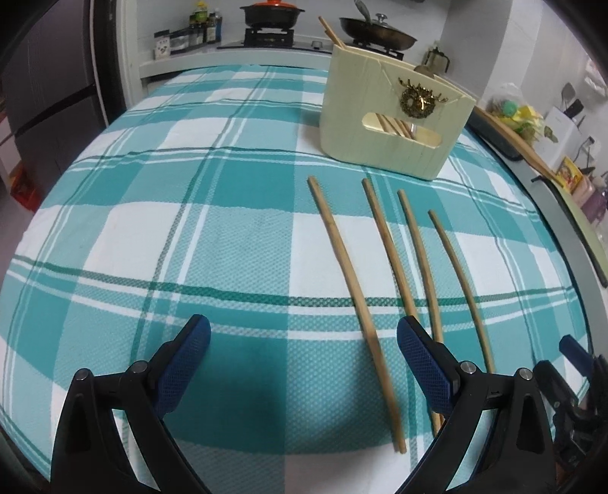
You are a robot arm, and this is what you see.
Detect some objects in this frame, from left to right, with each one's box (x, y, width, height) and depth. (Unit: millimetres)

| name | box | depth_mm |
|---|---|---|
| cream utensil holder | [320, 45, 155, 135] | 171 |
| wooden chopstick | [362, 178, 56, 141] | 155 |
| wooden chopstick | [428, 210, 68, 163] | 139 |

